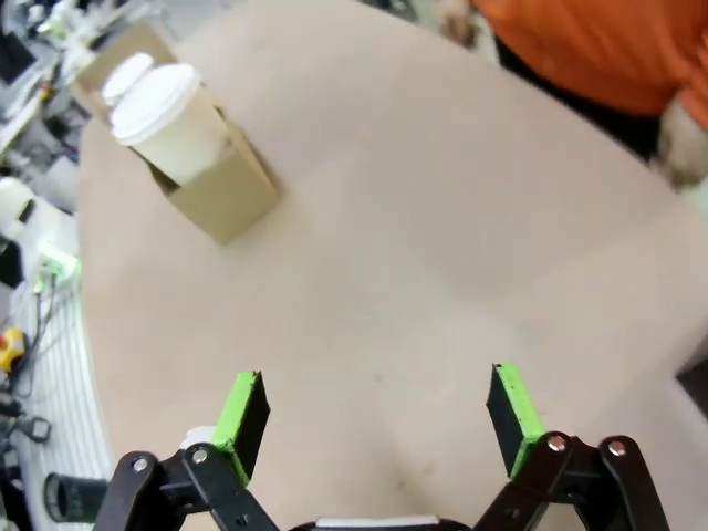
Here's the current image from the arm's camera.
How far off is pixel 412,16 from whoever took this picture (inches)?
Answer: 81.3 inches
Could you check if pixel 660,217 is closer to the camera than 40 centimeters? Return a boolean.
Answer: true
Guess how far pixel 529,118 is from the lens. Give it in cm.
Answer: 35.5 centimeters
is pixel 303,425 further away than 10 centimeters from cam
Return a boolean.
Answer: true
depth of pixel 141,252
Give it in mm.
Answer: 465 millimeters
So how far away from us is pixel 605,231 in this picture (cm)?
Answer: 28.3 centimeters
